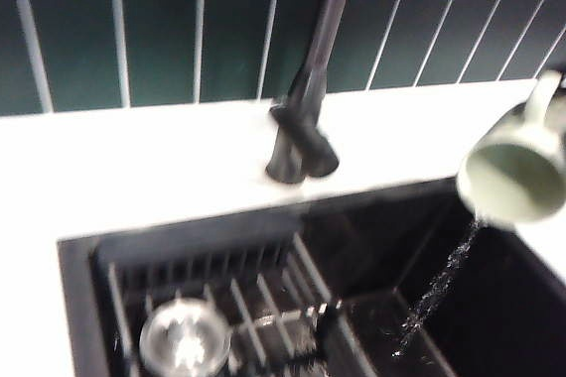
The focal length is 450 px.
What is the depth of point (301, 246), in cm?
47.6
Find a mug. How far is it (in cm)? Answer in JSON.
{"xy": [516, 174], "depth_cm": 40.0}
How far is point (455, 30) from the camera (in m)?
0.574
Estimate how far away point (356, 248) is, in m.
0.591
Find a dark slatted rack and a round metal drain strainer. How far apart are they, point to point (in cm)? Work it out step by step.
Dark slatted rack: pixel (258, 347), depth ≈ 45.6 cm
Round metal drain strainer: pixel (186, 340), depth ≈ 43.6 cm
Gap across the image ≈ 7.1 cm
Depth gap = 45.6 - 43.6 = 2.0 cm
Straight-line distance = √(gap across the image² + depth gap²) = √(7.1² + 2.0²) = 7.4 cm
